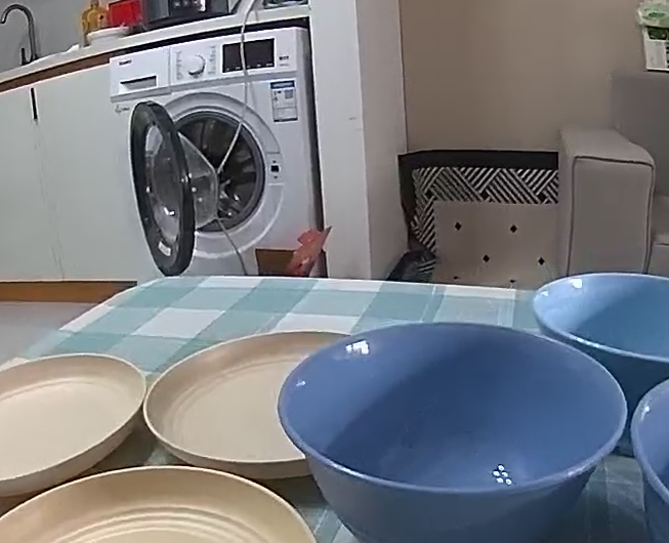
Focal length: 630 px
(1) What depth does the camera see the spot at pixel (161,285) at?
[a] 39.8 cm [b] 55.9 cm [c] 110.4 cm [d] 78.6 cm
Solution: [d] 78.6 cm
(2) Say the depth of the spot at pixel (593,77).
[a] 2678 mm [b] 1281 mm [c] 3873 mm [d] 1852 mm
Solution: [d] 1852 mm
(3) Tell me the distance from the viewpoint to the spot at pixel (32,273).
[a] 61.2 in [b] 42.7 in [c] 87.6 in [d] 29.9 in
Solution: [c] 87.6 in
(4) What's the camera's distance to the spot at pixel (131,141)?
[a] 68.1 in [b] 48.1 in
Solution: [a] 68.1 in
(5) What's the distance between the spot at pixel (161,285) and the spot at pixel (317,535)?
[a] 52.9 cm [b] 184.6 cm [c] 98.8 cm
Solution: [a] 52.9 cm
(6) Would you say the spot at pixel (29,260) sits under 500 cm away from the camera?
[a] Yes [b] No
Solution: [a] Yes
